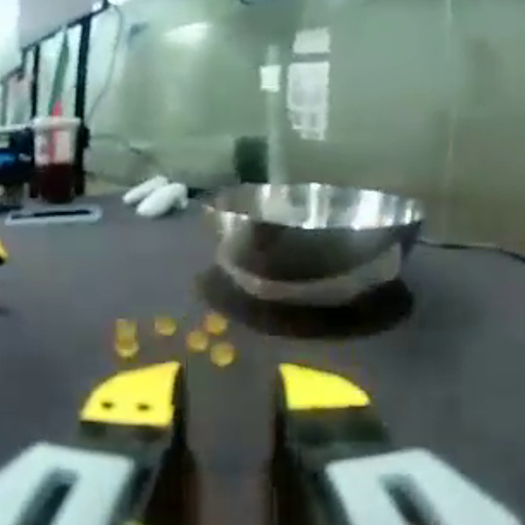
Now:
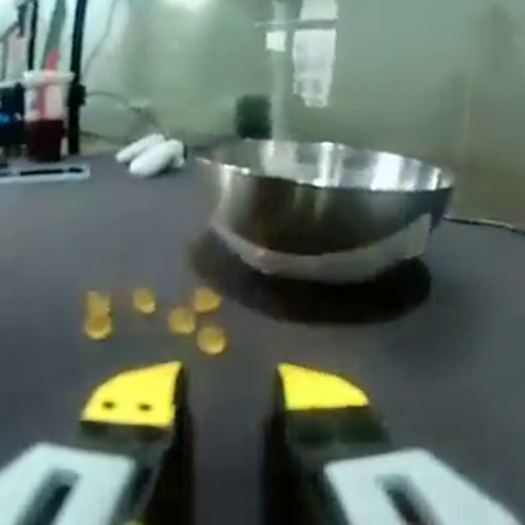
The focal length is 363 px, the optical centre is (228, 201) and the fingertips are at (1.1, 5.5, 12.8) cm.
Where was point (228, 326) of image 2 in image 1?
[236, 342]
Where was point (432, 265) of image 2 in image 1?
[415, 285]
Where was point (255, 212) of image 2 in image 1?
[254, 250]
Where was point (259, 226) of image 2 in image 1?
[257, 261]
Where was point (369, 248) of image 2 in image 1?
[350, 274]
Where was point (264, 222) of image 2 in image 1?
[261, 258]
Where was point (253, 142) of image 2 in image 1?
[251, 186]
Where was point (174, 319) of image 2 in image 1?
[192, 339]
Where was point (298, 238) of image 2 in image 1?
[290, 269]
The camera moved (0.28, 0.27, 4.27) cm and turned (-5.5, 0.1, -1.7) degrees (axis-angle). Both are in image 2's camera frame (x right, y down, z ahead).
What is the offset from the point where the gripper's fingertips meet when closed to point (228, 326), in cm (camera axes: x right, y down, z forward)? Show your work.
Match in image 1: (236, 342)
Lens distortion: too large to triangulate
Depth ≈ 20.4 cm
Right of the camera ≈ 0.0 cm
Down from the camera ≈ 7.3 cm
Offset = (right, down, depth) - fingertips = (0.0, 7.3, 20.4) - (1.1, 5.5, 12.8) = (-1.1, 1.8, 7.6) cm
Would closing now pinch that exact spot? no
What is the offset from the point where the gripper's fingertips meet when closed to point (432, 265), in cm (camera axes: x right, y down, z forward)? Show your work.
Match in image 1: (415, 285)
Lens distortion: too large to triangulate
Depth ≈ 29.8 cm
Right of the camera ≈ 19.1 cm
Down from the camera ≈ 6.1 cm
Offset = (right, down, depth) - fingertips = (19.1, 6.1, 29.8) - (1.1, 5.5, 12.8) = (18.0, 0.6, 17.0) cm
Would closing now pinch that exact spot? no
